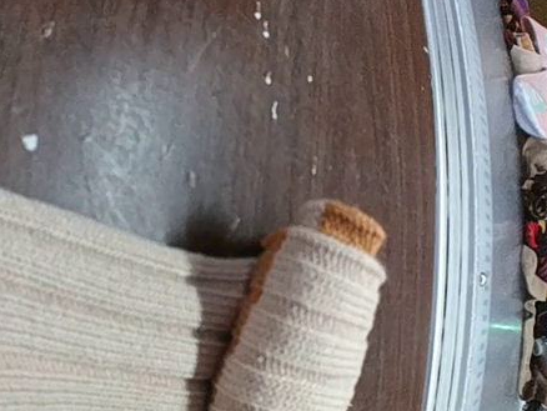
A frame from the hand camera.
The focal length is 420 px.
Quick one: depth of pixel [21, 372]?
57 millimetres
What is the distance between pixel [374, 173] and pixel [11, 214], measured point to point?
132 millimetres
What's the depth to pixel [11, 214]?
60 millimetres
